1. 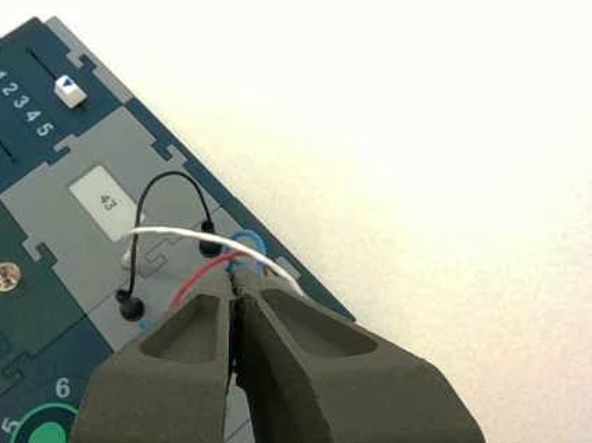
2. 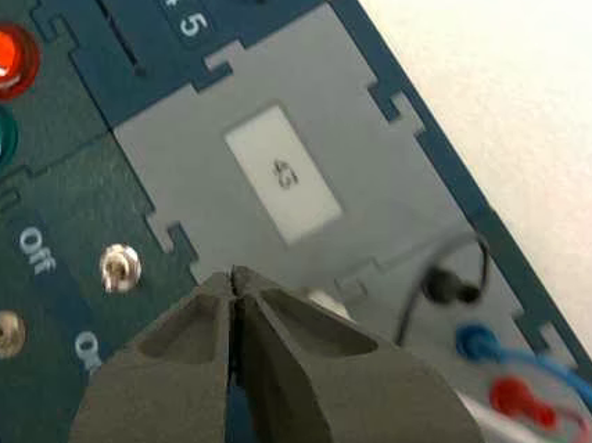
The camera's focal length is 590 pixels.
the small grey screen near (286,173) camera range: 8.9 inches.
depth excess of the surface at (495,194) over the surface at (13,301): 3.8 inches.
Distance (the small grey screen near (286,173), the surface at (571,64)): 7.1 inches.
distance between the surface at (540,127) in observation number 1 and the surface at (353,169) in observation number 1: 5.7 inches.
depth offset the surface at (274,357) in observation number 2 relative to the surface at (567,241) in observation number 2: -8.9 inches.
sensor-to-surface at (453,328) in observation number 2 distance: 8.9 inches.
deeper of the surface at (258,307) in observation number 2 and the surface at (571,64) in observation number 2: The surface at (571,64) in observation number 2.
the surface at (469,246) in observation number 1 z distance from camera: 17.2 inches.
